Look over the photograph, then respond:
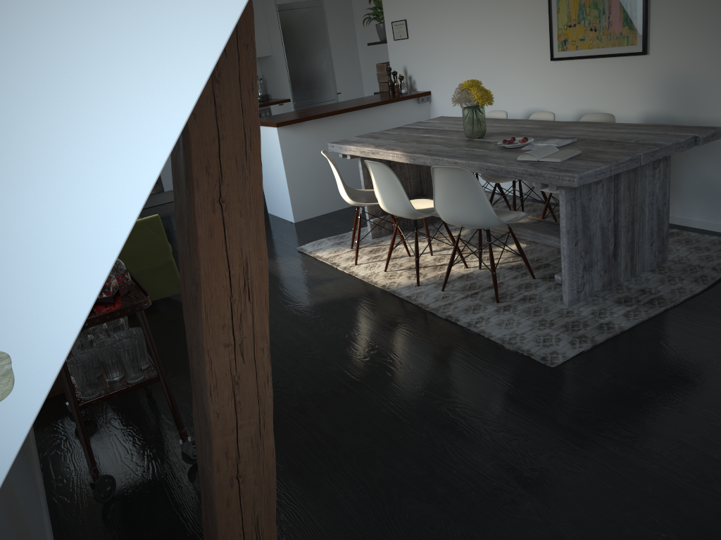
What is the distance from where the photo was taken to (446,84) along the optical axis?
5.90 m

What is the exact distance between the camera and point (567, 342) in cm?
296

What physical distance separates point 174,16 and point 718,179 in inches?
162

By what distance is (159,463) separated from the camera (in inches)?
99.7

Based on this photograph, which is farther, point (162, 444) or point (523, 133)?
point (523, 133)

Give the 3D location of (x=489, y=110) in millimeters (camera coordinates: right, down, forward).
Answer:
(1141, -1409, 5515)

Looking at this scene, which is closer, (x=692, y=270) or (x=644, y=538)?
(x=644, y=538)

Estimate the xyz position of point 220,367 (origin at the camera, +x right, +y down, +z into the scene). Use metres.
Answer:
(-0.30, 0.21, 1.35)

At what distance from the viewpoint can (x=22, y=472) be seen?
6.84 ft

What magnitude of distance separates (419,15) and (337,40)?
7.58 feet

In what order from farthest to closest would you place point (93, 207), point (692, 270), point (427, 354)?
point (692, 270)
point (427, 354)
point (93, 207)

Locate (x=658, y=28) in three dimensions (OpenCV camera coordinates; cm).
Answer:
(190, -154, 398)

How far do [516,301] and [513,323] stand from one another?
10.7 inches

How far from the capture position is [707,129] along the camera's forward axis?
10.8ft

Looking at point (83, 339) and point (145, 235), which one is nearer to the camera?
point (83, 339)

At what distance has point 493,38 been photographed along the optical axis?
17.1ft

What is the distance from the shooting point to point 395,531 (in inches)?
78.9

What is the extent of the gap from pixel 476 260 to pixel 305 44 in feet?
15.6

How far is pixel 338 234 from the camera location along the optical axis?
17.1ft

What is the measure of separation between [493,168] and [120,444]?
2.23m

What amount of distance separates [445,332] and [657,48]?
2415 millimetres

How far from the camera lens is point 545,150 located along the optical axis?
3.23 meters

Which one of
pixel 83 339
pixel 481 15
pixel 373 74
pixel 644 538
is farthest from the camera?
pixel 373 74
